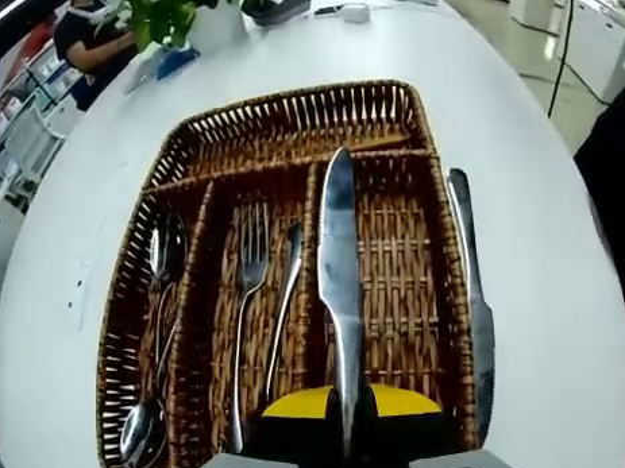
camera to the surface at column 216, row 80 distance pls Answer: Close to 0.431 m.
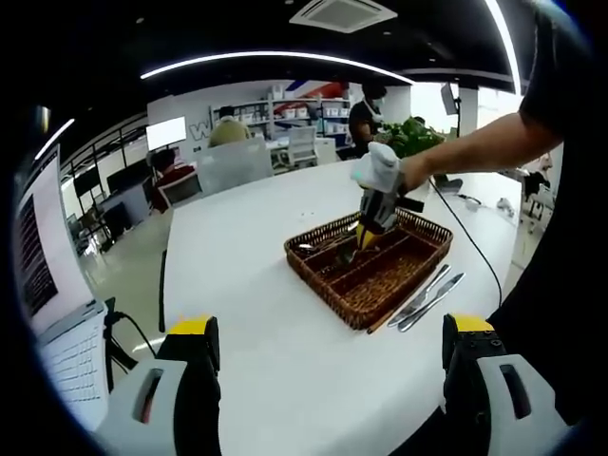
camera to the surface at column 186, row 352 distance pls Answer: Close to 0.064 m.
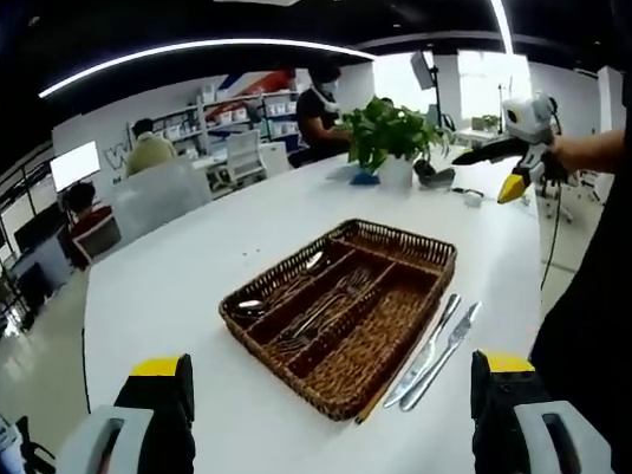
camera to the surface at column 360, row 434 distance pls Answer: Close to 0.201 m.
